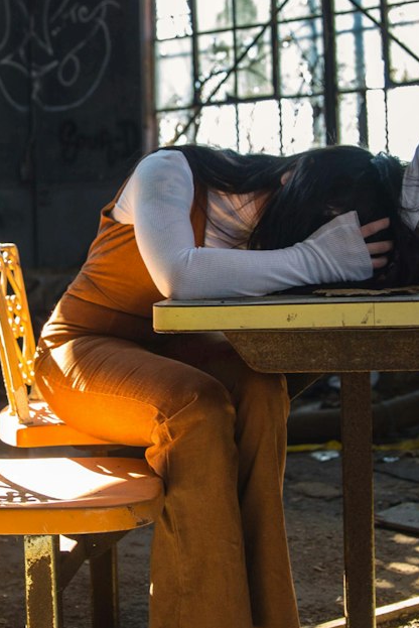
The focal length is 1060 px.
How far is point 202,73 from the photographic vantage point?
8.19 m

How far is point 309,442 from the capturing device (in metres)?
5.81

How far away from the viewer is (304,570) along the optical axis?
11.8 feet

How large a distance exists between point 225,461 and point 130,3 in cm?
696

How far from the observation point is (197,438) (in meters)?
2.09

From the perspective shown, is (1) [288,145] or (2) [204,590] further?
(1) [288,145]

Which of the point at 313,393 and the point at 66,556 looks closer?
the point at 66,556

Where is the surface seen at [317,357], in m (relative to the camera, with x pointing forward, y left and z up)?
(1.94, -0.20, -0.08)

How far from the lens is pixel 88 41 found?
28.4 feet

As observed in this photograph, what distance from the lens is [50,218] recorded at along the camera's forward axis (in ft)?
29.4

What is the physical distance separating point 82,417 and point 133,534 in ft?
6.50

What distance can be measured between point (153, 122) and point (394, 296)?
6.80 metres

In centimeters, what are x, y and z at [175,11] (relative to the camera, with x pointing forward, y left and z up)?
(834, 27, 244)

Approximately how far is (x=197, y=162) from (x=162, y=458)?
2.11 ft

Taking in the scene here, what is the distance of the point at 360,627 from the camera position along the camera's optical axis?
7.72 feet

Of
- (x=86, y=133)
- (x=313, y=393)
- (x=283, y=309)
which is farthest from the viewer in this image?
(x=86, y=133)

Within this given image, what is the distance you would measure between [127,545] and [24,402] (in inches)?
54.9

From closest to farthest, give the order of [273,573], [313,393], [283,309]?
[283,309]
[273,573]
[313,393]

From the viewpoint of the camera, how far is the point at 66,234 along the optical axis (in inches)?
350

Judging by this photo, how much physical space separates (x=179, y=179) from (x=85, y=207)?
262 inches

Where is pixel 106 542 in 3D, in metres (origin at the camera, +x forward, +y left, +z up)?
(2.35, 0.23, -0.49)

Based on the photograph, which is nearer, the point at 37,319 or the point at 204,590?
the point at 204,590

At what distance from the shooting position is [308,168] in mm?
2165
